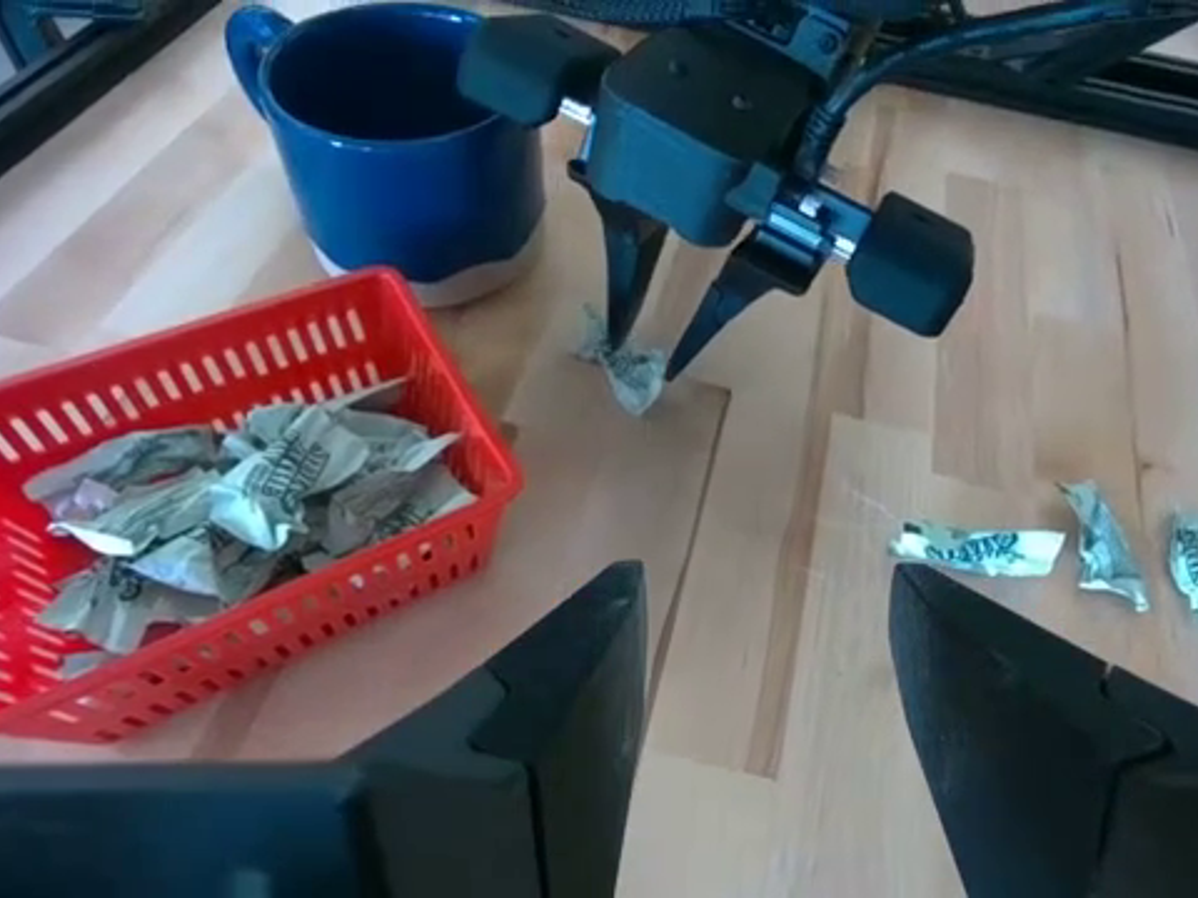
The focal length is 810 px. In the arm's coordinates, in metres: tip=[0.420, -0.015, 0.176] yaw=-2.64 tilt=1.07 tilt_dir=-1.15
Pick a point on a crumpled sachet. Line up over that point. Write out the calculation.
Crumpled sachet: at (632, 377)
Going straight down, the gripper lands at: (658, 889)
Offset right in the image ≈ -0.018 m
Offset up in the image ≈ 0.187 m
Image right, in the arm's axes = (cos(yaw), sin(yaw)) = (cos(-2.64), sin(-2.64)) = (-0.877, -0.481)
Image up, in the arm's axes = (-sin(yaw), cos(yaw)) = (0.481, -0.877)
Move = offset right · image right + offset up · image up = -0.018 · (-0.877, -0.481) + 0.187 · (0.481, -0.877) = (0.106, -0.155) m
Target = tip + move = (0.420, -0.015) + (0.106, -0.155) = (0.526, -0.170) m
Distance to move = √(0.106² + (-0.155)²) = 0.188 m
Lined up to begin with (within 0.02 m)? 0.188 ≥ 0.02, so no
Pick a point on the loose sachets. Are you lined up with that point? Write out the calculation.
Loose sachets: at (1101, 540)
Going straight down, the gripper lands at: (658, 889)
Offset right in the image ≈ 0.165 m
Offset up in the image ≈ 0.120 m
Image right, in the arm's axes = (cos(yaw), sin(yaw)) = (cos(-2.64), sin(-2.64)) = (-0.877, -0.481)
Image up, in the arm's axes = (-sin(yaw), cos(yaw)) = (0.481, -0.877)
Move = offset right · image right + offset up · image up = 0.165 · (-0.877, -0.481) + 0.120 · (0.481, -0.877) = (-0.087, -0.185) m
Target = tip + move = (0.420, -0.015) + (-0.087, -0.185) = (0.333, -0.200) m
Distance to move = √((-0.087)² + (-0.185)²) = 0.204 m
Lined up (within 0.02 m)? 0.204 ≥ 0.02, so no
